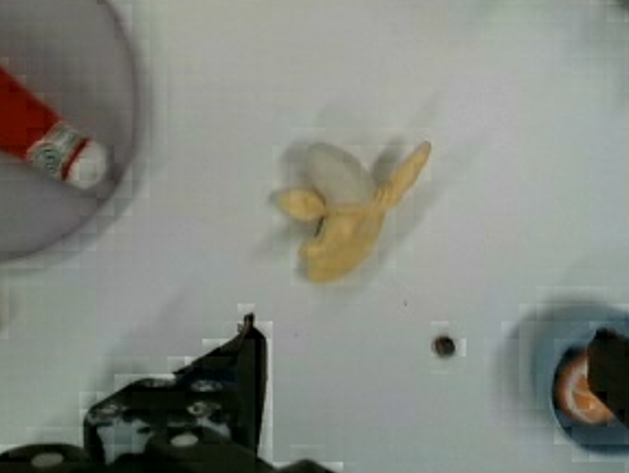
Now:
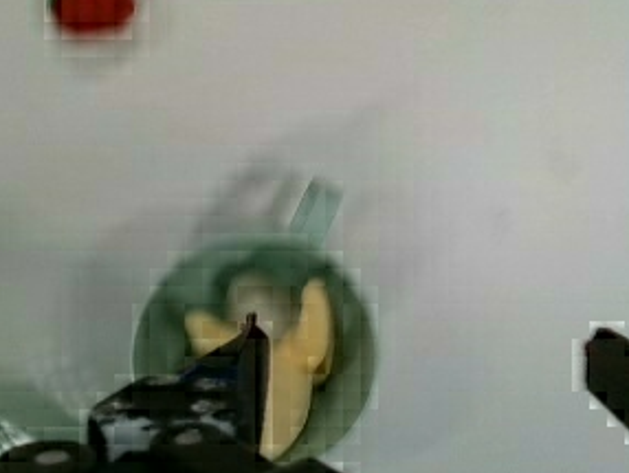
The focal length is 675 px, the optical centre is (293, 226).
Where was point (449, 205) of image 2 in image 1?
[562, 12]
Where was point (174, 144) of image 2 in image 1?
[357, 41]
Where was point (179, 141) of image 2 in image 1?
[359, 39]
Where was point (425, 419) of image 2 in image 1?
[602, 159]
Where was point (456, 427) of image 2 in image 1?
[625, 156]
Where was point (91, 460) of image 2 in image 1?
on the gripper
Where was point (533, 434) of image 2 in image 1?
out of view
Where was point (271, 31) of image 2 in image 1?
out of view
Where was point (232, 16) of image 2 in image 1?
out of view
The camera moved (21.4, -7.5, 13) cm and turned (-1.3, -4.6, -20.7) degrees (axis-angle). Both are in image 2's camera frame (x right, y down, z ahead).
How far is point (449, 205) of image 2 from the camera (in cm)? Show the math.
Same point in image 1: (562, 12)
Lens distortion: small
Corrected for the turn = (562, 12) rotated by (1.3, 4.6, 20.7) degrees = (693, 111)
Shift in x = 693 - 449 = 244 px
Pixels from centre = 693 - 293 = 400 px
Depth = (focal length * move right - pixels from centre * move ahead) / shift = (675 * 21.4 - 400 * 13) / 244 = (14445 - 5200) / 244 = 9245 / 244 = 37.9 cm
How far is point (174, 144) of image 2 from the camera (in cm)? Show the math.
Same point in image 1: (357, 41)
Lens distortion: small
Corrected for the turn = (357, 41) rotated by (1.3, 4.6, 20.7) degrees = (477, 67)
Shift in x = 477 - 174 = 303 px
Pixels from centre = 477 - 293 = 184 px
Depth = (focal length * move right - pixels from centre * move ahead) / shift = (675 * 21.4 - 184 * 13) / 303 = (14445 - 2392) / 303 = 12053 / 303 = 39.8 cm
